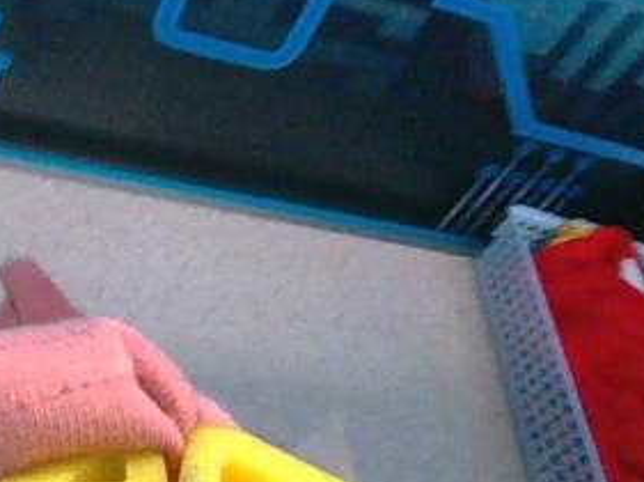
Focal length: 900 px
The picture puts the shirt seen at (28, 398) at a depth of 0.080 m.
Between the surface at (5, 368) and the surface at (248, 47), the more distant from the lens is the surface at (248, 47).
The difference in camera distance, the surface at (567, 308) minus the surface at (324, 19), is 0.117 m.
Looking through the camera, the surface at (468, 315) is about 0.923 m away.
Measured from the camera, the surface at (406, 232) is 0.960 m away.
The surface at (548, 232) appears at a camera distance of 0.944 m.
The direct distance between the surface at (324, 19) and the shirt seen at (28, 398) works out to 0.693 m.
